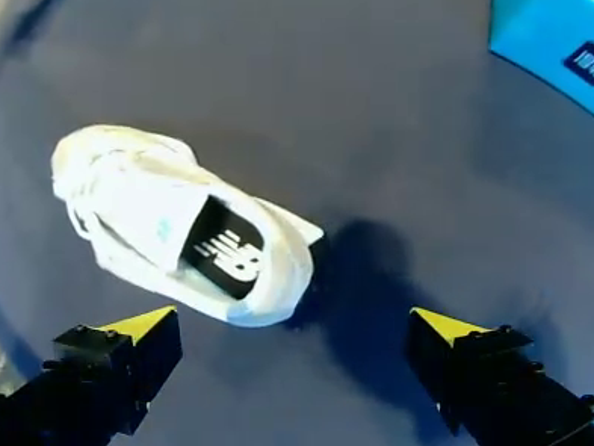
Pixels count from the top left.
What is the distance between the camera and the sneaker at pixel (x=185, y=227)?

19.7 cm

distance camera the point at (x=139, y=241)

19.9 cm

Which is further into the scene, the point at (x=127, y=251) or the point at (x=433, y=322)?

the point at (x=127, y=251)

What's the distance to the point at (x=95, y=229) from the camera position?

19.9 cm

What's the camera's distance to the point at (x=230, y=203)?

19.7 cm

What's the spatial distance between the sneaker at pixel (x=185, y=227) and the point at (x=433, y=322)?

15.7 cm

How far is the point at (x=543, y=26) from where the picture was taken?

18.8 cm

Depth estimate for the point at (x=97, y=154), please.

22.7 cm

